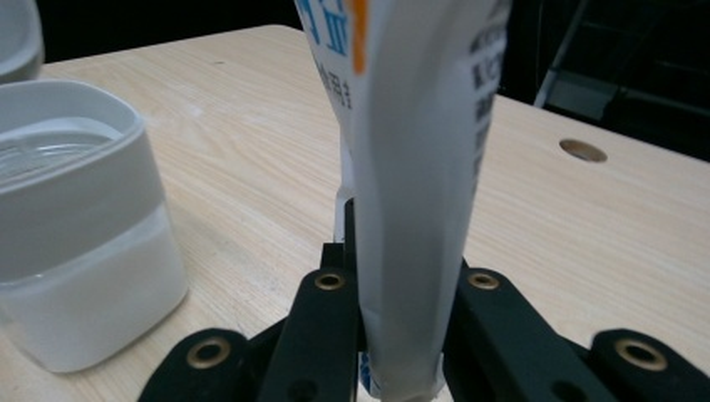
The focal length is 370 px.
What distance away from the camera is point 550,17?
4.540 ft

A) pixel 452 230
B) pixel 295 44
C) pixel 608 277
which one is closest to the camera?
pixel 452 230

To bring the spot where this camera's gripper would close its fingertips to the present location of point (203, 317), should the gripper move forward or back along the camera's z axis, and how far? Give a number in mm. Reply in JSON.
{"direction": "forward", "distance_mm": 79}

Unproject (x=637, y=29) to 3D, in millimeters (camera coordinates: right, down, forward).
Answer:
(926, -562, 1185)

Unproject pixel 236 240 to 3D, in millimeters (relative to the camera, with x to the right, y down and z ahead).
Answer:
(-76, 26, 236)

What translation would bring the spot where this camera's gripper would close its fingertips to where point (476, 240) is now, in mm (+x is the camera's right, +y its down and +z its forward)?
(79, 22, 149)

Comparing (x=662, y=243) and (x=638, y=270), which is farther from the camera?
(x=662, y=243)

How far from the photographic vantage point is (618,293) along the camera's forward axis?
0.236m

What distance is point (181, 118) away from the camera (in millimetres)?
354

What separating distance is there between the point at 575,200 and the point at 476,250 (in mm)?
131

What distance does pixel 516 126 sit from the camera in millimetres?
424

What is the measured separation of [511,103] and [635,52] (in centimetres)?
108.9

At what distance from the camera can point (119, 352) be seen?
0.172 metres

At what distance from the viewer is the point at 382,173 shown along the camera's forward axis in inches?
1.91

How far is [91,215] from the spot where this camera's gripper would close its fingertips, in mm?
103

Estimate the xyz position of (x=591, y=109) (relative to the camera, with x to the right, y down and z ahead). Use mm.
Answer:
(887, -340, 1350)

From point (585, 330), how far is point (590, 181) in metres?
0.185

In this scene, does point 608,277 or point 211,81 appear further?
point 211,81

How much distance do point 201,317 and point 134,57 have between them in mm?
418

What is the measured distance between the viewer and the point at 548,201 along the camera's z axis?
1.019 ft

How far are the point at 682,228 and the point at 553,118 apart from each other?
0.672 feet

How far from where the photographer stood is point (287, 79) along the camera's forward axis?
45.9 centimetres

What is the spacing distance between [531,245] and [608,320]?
0.215 ft

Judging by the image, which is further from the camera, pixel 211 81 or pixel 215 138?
pixel 211 81

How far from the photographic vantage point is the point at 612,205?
31.7 cm

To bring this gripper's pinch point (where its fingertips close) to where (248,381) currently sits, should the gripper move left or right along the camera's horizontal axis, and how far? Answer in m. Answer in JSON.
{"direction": "left", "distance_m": 0.026}

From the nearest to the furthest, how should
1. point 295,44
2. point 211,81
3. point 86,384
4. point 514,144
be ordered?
1. point 86,384
2. point 514,144
3. point 211,81
4. point 295,44
